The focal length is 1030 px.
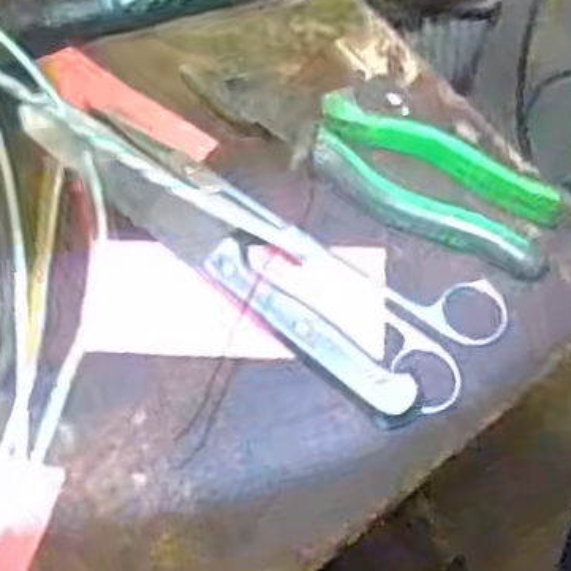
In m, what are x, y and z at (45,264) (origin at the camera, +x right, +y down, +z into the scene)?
(-0.109, -0.009, 0.471)

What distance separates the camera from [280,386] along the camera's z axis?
446 millimetres

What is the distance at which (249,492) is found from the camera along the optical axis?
1.433 ft

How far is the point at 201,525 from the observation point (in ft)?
1.423

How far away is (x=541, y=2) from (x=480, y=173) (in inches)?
32.45

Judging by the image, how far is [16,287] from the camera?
0.452 metres

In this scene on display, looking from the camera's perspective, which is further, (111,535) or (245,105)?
(245,105)

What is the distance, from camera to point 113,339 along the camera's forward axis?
459 mm

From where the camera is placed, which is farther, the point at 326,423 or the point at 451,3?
the point at 451,3

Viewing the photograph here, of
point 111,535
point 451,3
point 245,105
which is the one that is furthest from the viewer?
point 451,3

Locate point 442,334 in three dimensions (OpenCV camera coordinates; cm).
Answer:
(6.9, 2.2, 45.3)

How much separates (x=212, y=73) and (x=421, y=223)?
0.128 metres

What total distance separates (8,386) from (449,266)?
0.659ft

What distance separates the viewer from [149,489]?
0.439m

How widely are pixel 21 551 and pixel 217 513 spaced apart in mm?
81

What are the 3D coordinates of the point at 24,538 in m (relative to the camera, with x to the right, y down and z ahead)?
(-0.107, 0.104, 0.433)

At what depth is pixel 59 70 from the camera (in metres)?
0.521

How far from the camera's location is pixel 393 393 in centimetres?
42.6

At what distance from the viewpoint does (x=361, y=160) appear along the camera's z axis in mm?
474

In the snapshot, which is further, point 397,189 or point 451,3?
point 451,3

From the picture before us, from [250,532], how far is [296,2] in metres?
0.270

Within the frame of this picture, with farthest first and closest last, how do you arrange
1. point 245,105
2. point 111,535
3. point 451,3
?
point 451,3, point 245,105, point 111,535

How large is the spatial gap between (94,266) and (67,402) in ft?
0.211
